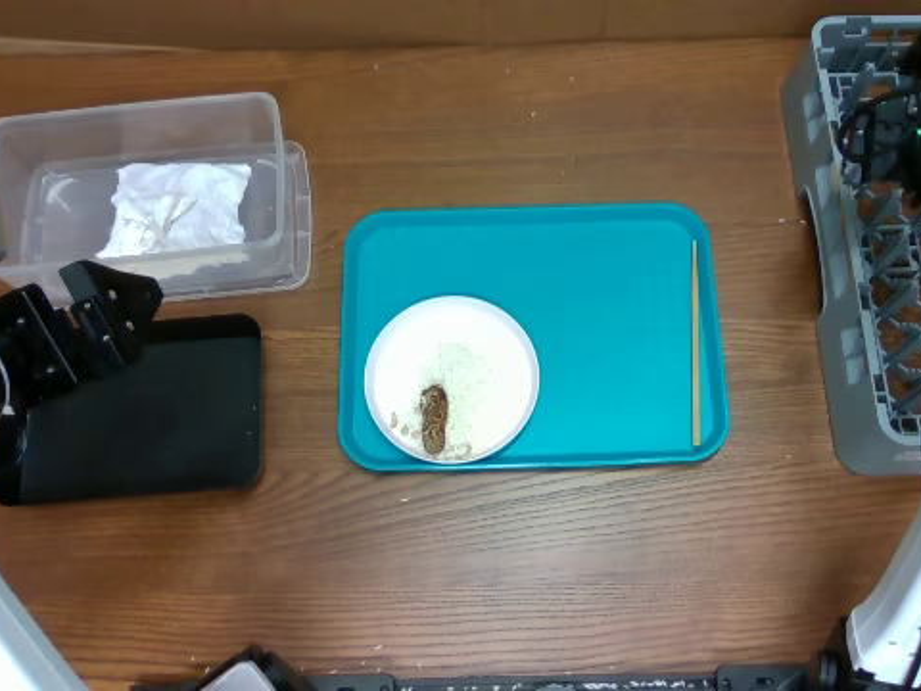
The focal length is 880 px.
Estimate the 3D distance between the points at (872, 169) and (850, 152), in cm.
3.1
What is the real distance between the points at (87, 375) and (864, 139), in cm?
65.9
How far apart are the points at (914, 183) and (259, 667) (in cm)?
67.9
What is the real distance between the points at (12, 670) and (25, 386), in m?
0.195
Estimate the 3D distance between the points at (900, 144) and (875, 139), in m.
0.021
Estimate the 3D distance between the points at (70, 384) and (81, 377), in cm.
0.8
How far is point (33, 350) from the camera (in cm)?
50.8
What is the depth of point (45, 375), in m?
0.513
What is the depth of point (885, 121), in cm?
76.3
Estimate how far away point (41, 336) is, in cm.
50.3
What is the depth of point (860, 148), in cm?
78.2
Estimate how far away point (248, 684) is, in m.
0.652
